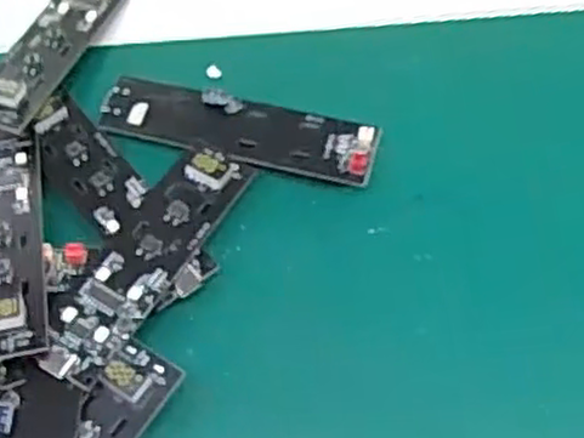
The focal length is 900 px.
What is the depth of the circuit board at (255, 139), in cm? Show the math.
Opposite edges: (105, 98), (374, 159)
Real span ≈ 9.1 cm
Span in the image = √((374 - 105)² + (159 - 98)²) = 276 px
Depth = focal length × real span / span in the image = 900 × 9.1 / 276 = 29.7 cm
